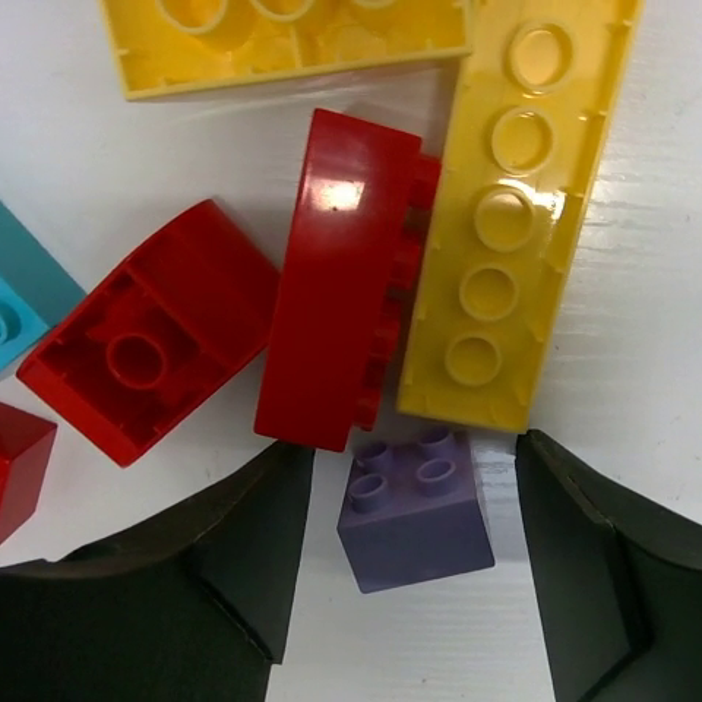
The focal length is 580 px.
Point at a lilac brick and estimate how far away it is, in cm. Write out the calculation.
Location: (410, 525)
Endpoints: (338, 524), (477, 495)
Size in pixels = √((477 − 338)² + (524 − 495)²) = 142 px
Real size ≈ 3.1 cm
Depth = focal length × real size / size in pixels = 580 × 3.1 / 142 = 12.7 cm
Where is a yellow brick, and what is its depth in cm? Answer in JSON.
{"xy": [544, 69], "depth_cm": 11.1}
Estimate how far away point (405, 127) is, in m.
0.12
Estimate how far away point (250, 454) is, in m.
0.15
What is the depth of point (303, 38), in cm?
10.4
